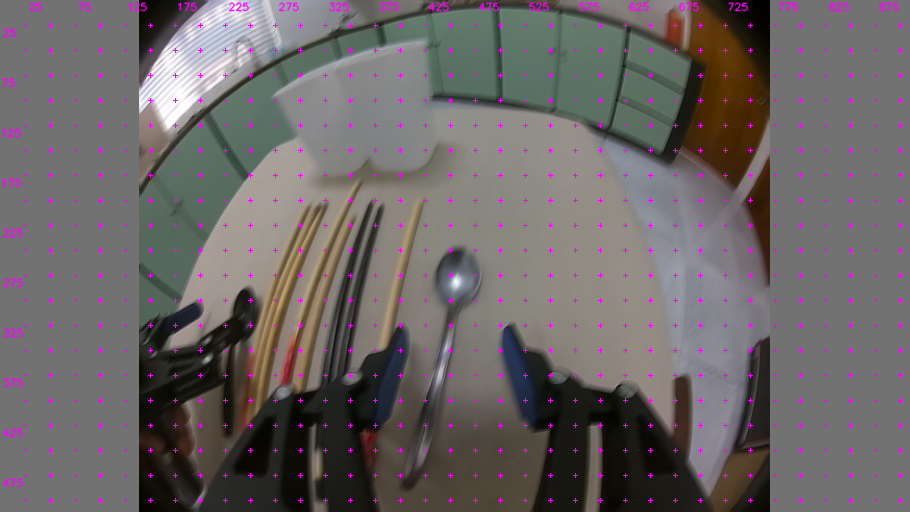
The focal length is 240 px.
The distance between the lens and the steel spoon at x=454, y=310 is 139 mm.
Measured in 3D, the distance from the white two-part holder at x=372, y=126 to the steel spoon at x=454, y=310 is 169 mm.
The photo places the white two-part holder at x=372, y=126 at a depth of 176 mm.
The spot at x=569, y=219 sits 169 mm from the camera.
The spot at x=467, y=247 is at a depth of 165 mm.
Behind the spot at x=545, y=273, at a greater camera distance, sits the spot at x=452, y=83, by 1214 mm.
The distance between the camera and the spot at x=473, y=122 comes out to 263 mm.
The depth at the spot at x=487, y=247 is 163 mm.
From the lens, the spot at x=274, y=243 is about 195 mm away.
